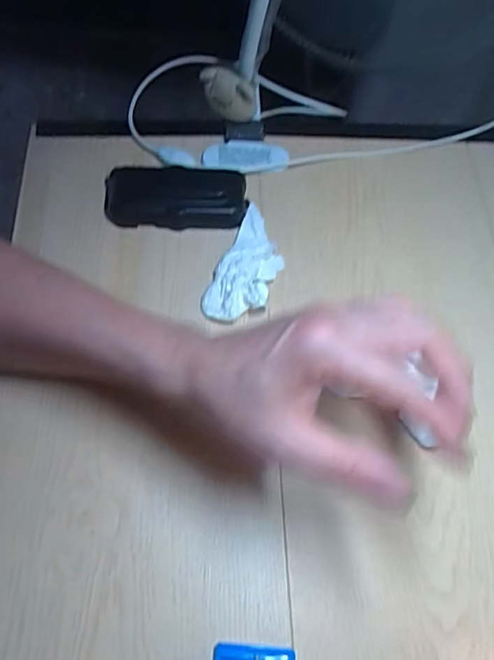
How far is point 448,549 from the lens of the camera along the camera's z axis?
1.094 ft

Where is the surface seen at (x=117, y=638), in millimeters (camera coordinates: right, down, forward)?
(-74, 173, 302)

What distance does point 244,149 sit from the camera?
44.8cm

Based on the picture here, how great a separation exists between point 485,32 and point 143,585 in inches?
25.82

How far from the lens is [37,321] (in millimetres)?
300

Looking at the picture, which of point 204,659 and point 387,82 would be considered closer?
point 204,659

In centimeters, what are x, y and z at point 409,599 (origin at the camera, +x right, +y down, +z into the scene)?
(9.6, 15.9, 32.0)

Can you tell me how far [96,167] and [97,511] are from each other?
0.900 feet

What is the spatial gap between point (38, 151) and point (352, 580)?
0.402 metres

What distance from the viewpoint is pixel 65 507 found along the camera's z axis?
0.323m

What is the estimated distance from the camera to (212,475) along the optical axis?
0.336 meters

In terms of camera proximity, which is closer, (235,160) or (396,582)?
(396,582)

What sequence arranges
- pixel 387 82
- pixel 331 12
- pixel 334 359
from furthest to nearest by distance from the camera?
pixel 387 82, pixel 331 12, pixel 334 359

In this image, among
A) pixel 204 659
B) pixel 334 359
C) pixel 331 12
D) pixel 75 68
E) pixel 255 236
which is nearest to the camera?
pixel 334 359

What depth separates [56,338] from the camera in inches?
11.80

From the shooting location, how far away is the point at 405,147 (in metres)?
0.476

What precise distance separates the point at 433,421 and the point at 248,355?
0.304 ft

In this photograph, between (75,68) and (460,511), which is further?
(75,68)

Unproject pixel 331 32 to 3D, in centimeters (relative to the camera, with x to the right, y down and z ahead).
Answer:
(10.8, -38.5, 67.9)

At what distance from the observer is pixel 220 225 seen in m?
0.412

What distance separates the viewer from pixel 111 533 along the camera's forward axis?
32.1cm

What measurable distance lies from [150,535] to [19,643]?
0.291 ft

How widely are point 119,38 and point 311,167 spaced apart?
96.1cm
